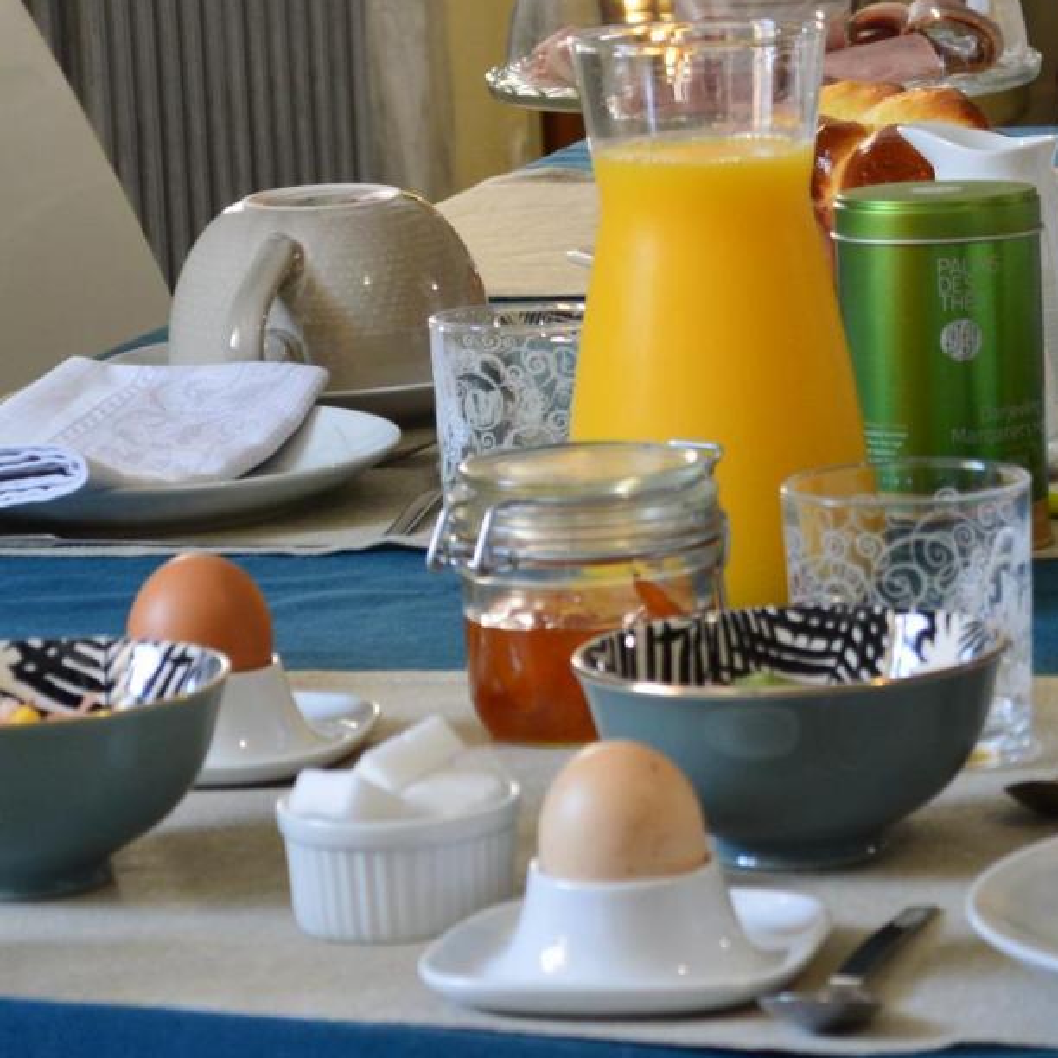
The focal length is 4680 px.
Input: Give me the longest visible dimension of the glass carafe of orange juice. Report lengths in feet.
Output: ~0.6 feet
